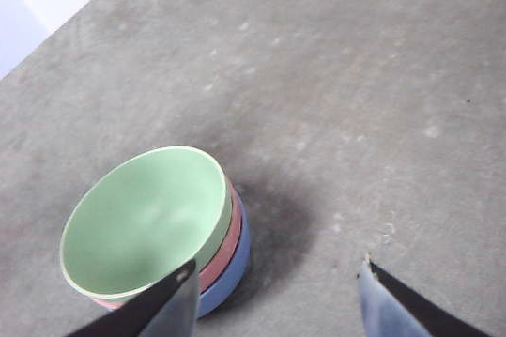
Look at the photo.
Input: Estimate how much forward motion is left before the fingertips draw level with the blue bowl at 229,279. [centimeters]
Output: 18.8 cm.
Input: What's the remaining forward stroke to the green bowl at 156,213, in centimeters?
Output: 27.0 cm.
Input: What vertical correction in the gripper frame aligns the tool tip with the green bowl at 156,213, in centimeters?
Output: Down by 10.4 cm.
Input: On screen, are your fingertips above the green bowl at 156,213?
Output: No.
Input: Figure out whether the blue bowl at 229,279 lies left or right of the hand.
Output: Left.
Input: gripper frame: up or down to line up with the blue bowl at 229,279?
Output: Down.
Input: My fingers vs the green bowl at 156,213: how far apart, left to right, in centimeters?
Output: Left by 12.2 cm.
